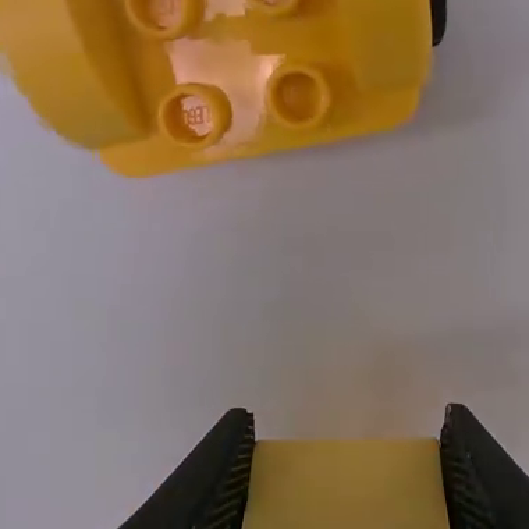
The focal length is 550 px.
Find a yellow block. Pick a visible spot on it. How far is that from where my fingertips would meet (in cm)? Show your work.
Where the fingertips would meet: pixel (345, 437), depth ≈ 9.5 cm
Yellow block: pixel (347, 504), depth ≈ 8.2 cm
Ahead = object depth - fingertip depth = 8.2 - 9.5 = -1.3 cm
Right of the fingertips ≈ 0.0 cm
Down from the fingertips ≈ 0.6 cm
Total distance = sqrt(ahead^2 + right^2 + down^2) = sqrt((-1.3)^2 + 0.0^2 + 0.6^2) = 1.4 cm
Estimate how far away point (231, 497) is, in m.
0.077
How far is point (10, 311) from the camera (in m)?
0.115
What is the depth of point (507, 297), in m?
0.111
